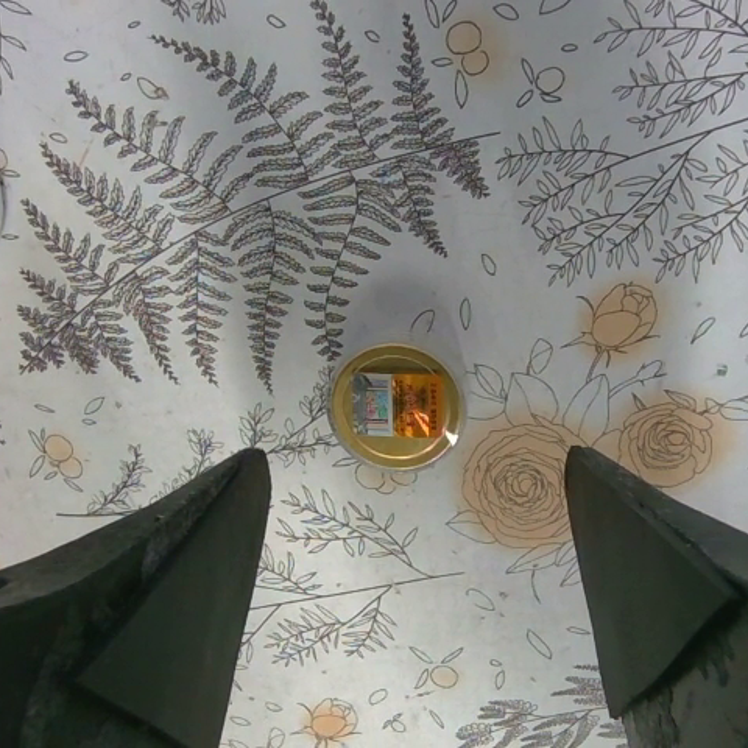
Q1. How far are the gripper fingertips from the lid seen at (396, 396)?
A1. 3.9 cm

